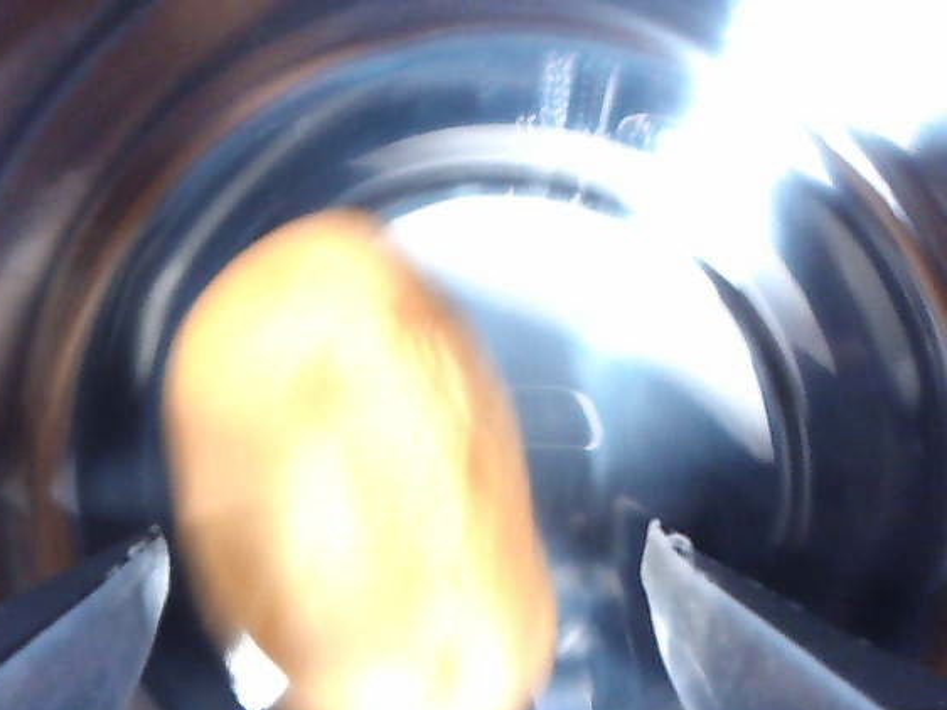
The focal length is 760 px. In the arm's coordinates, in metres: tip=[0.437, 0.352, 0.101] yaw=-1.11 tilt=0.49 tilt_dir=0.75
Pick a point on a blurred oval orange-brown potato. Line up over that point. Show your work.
Blurred oval orange-brown potato: at (347, 489)
Spot straight below the gripper: (420, 549)
Error right in the image ≈ -0.009 m
Error up in the image ≈ 0.011 m
Image right, in the arm's axes = (cos(yaw), sin(yaw)) = (cos(-1.11), sin(-1.11)) = (0.445, -0.896)
Image up, in the arm's axes = (-sin(yaw), cos(yaw)) = (0.896, 0.445)
Move = error right * image right + error up * image up = -0.009 * (0.445, -0.896) + 0.011 * (0.896, 0.445) = (0.006, 0.013) m
New position = tip + move = (0.437, 0.352) + (0.006, 0.013) = (0.443, 0.365) m
Length of the move = sqrt(0.006^2 + 0.013^2) = 0.014 m
Lined up to begin with (within 0.02 m)? 0.014 < 0.02, so yes
